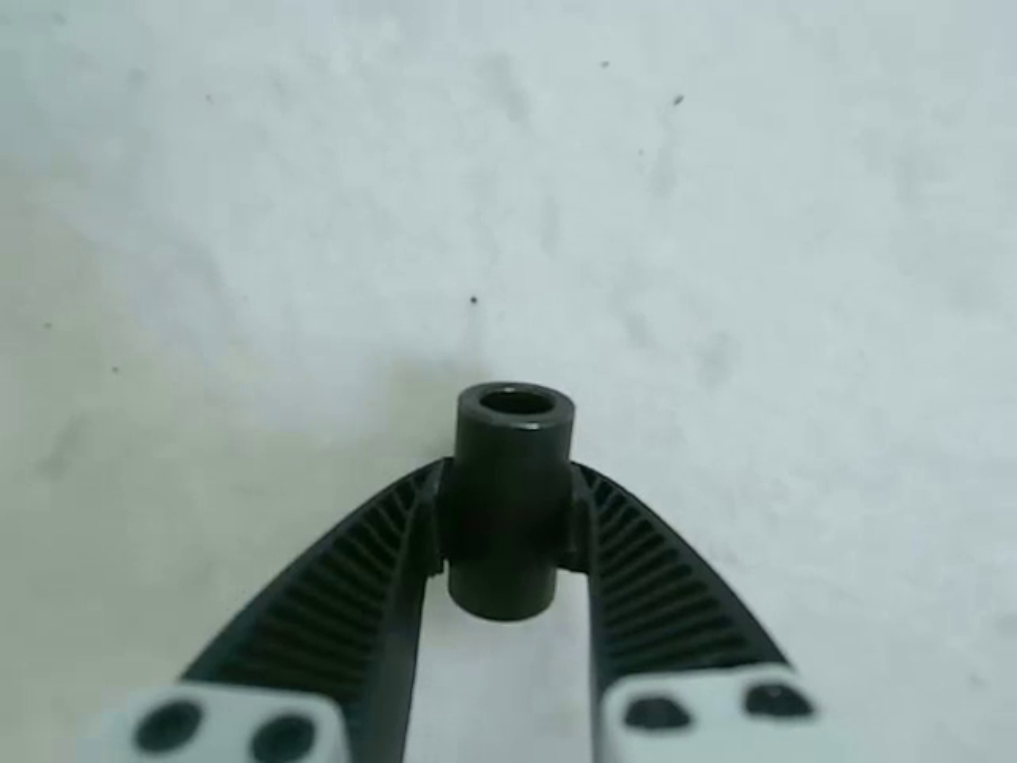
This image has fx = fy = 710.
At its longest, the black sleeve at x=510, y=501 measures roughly 4.0 cm.
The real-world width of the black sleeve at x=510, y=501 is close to 2.5 cm.
